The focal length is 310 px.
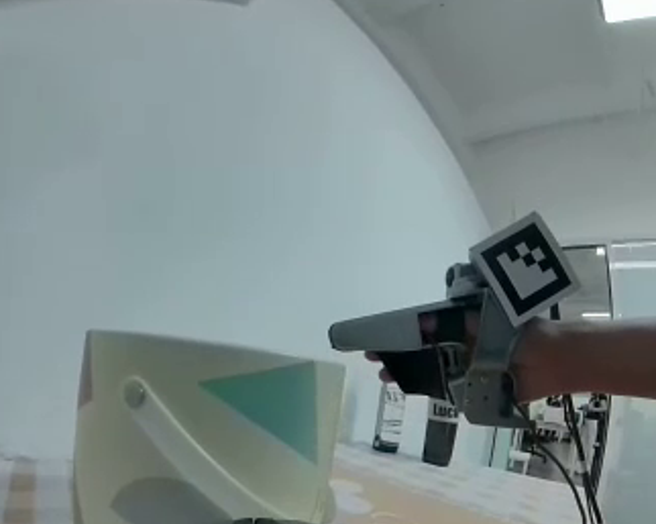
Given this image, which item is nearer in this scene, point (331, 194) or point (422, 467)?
point (422, 467)

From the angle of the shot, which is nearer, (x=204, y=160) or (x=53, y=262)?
(x=53, y=262)

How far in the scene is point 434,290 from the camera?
4.622 ft

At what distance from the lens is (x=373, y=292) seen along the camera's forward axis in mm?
978

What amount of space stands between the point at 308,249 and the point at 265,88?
0.42 metres

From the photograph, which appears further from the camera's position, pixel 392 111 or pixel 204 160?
pixel 392 111

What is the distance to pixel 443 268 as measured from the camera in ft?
5.05

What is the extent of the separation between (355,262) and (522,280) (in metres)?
0.71

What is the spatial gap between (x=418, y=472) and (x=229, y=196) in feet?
2.28

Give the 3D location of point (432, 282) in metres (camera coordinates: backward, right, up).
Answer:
(-1.404, 0.471, -0.078)

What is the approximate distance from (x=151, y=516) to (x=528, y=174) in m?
3.50

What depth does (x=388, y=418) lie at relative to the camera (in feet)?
2.40

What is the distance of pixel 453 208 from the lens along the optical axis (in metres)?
1.82

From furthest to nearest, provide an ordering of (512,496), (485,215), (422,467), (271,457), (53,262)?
(485,215) → (422,467) → (512,496) → (53,262) → (271,457)

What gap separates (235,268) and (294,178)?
0.30 m

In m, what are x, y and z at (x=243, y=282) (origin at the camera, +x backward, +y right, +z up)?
(-0.596, -0.165, -0.036)

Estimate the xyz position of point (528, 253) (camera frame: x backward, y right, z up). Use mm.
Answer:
(-219, 146, 13)

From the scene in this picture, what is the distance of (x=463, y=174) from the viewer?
86.87 inches

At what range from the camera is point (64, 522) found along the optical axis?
0.469 feet

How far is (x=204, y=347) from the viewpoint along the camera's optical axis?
118mm

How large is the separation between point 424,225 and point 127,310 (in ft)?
4.16

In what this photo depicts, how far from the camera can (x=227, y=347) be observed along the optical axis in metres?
0.12

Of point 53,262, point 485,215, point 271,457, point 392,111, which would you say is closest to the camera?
point 271,457
